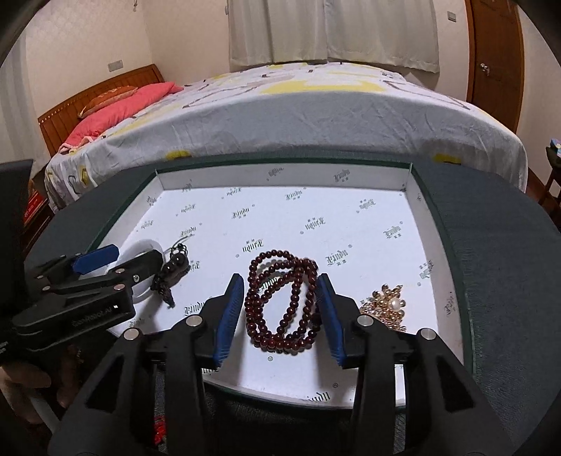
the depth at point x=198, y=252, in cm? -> 19.1 cm
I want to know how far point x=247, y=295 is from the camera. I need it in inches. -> 5.8 in
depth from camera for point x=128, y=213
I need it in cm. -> 22.6 cm
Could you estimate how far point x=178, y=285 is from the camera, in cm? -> 16.7 cm
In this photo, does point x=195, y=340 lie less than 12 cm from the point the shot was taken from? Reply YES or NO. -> YES
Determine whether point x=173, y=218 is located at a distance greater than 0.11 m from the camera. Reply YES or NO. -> YES
